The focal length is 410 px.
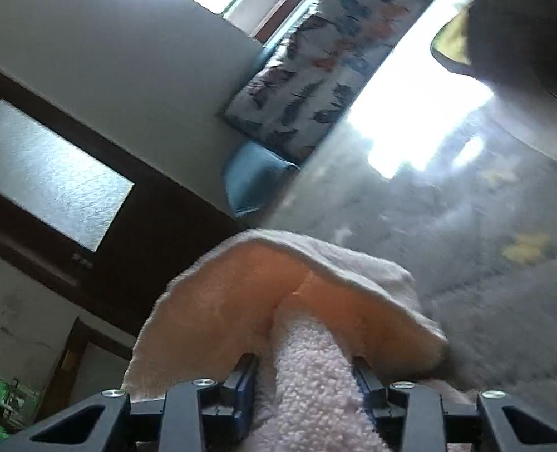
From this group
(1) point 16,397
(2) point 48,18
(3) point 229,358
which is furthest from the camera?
(1) point 16,397

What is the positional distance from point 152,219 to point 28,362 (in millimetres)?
1184

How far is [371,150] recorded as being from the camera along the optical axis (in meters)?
0.327

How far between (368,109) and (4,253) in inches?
86.79

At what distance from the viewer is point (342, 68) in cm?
146.3

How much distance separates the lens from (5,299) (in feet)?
6.382

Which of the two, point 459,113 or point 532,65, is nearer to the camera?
point 532,65

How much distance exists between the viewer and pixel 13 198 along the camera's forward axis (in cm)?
195.5

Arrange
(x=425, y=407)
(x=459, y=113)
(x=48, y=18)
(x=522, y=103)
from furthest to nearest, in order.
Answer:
1. (x=48, y=18)
2. (x=459, y=113)
3. (x=522, y=103)
4. (x=425, y=407)

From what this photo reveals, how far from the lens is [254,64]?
1.730 metres

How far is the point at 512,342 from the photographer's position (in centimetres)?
13.5

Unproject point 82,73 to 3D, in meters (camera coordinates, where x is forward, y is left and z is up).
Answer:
(1.659, 0.893, 0.715)

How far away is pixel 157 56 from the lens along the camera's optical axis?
5.595ft

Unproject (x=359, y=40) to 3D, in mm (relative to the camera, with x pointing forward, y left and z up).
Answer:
(1499, -308, 735)

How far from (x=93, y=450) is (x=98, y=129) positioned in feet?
6.346

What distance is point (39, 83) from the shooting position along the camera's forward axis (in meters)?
1.628

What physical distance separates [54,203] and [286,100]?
4.530 feet

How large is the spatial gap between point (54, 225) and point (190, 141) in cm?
93.0

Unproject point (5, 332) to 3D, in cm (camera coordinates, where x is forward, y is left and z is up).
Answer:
(197.8, 159.8, -57.0)

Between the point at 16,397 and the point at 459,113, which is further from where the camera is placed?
the point at 16,397

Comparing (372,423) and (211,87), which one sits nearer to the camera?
(372,423)

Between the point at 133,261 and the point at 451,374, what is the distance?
6.990 ft

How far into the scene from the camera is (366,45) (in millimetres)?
1467
